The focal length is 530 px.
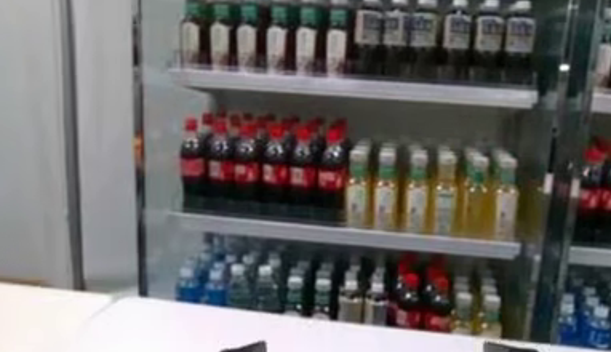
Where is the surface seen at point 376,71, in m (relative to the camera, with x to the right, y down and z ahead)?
(0.175, -0.251, 1.297)

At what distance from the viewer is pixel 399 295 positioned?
1.309 metres

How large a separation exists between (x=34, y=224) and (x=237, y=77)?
4.307 ft

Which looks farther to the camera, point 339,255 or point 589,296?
point 339,255

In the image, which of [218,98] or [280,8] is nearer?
[280,8]

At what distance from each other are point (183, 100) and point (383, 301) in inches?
30.07

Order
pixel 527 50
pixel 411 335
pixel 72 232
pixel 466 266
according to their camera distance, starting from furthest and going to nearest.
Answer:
pixel 72 232 → pixel 466 266 → pixel 527 50 → pixel 411 335

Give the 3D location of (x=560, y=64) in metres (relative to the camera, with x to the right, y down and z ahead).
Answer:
(0.534, -0.232, 1.086)

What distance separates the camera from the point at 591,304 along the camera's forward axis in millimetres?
1261

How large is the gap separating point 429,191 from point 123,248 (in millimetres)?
1336

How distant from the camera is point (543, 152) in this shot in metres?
1.146

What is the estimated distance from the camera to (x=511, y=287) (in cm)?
128.0

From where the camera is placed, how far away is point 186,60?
4.478 ft

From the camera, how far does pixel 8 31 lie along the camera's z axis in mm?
2055

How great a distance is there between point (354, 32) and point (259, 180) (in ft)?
1.396

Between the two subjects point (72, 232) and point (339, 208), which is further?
point (72, 232)

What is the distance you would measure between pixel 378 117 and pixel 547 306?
708 millimetres

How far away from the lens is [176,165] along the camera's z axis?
1465 millimetres

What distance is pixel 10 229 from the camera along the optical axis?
218.4 cm

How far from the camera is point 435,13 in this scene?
125.1 centimetres

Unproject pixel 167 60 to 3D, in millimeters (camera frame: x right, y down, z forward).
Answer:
(-343, -287, 1384)

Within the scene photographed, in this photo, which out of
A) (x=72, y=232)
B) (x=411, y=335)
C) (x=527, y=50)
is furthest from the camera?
(x=72, y=232)

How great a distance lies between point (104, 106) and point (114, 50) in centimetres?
20.6
